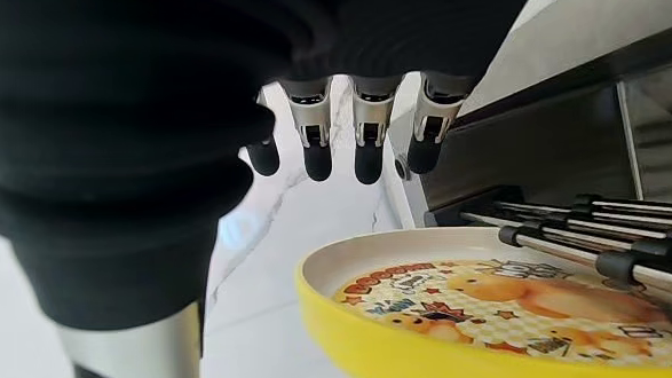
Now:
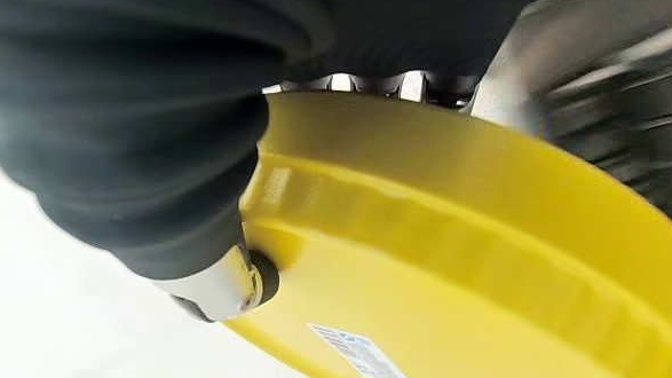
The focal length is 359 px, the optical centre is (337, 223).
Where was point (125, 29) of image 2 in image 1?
on the gripper
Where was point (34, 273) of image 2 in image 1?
out of view
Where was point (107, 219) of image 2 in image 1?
on the gripper
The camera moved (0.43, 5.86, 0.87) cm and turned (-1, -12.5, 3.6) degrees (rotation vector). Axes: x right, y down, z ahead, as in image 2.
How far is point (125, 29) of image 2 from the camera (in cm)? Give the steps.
In image 1: it moves with the camera, so can't triangulate
Depth: about 4.1 cm
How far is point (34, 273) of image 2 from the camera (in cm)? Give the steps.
In image 1: out of view, so can't triangulate
Depth: about 47.0 cm
